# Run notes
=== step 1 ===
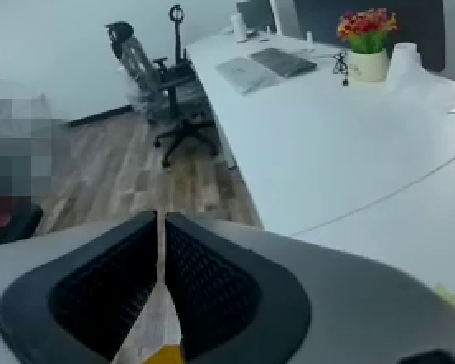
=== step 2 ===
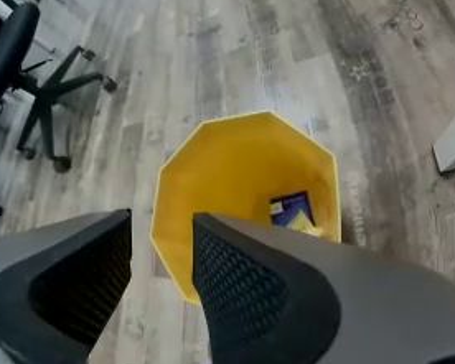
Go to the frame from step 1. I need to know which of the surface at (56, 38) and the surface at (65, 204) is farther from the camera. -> The surface at (56, 38)
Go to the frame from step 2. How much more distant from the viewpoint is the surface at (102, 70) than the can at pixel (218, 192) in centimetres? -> Around 56 cm
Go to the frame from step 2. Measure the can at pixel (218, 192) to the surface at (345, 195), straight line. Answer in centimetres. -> Around 26 cm
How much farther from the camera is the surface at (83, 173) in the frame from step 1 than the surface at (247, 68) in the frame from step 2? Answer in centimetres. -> 140 cm
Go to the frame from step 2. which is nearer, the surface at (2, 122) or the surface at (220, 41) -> The surface at (220, 41)
